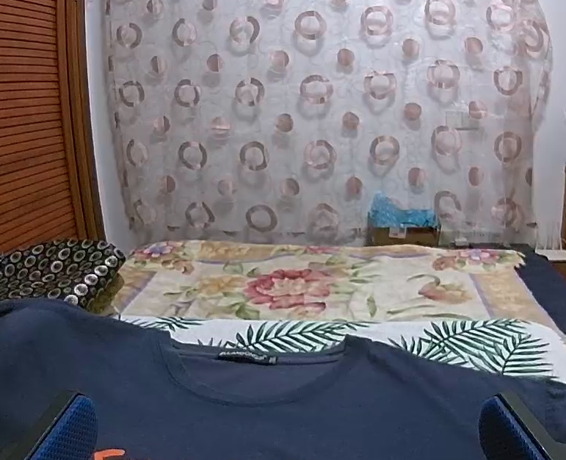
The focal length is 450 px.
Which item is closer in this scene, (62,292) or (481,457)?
(481,457)

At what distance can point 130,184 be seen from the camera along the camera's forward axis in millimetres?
2437

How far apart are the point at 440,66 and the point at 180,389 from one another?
2.068 m

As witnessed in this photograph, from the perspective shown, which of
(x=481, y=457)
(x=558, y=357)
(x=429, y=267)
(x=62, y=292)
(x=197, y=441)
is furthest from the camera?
(x=429, y=267)

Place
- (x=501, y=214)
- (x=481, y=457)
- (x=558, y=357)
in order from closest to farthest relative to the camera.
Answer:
(x=481, y=457), (x=558, y=357), (x=501, y=214)

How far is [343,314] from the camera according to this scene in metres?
1.112

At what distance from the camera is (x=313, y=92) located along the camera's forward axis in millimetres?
2162

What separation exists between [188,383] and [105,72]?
2.346 m

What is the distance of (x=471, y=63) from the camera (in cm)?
198.0

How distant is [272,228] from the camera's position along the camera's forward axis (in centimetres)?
234.9

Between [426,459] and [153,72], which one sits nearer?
[426,459]

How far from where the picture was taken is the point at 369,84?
210.8 centimetres

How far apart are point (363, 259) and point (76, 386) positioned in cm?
121.3

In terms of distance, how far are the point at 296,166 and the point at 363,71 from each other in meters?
0.579

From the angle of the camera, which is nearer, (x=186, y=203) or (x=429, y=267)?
(x=429, y=267)

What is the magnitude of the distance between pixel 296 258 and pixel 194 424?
1.192 meters

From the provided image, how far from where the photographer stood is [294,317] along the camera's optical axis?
3.616 ft

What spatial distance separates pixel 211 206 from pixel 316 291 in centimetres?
124.6

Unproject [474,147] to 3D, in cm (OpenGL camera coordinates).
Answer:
(93.4, 41.8, -207.0)

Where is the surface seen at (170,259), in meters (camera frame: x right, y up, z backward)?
(-0.389, -0.098, -1.545)

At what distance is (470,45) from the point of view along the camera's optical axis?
1.959 metres

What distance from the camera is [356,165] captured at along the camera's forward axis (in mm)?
2211

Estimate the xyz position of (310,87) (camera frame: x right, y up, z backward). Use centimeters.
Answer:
(13.4, 69.9, -215.8)
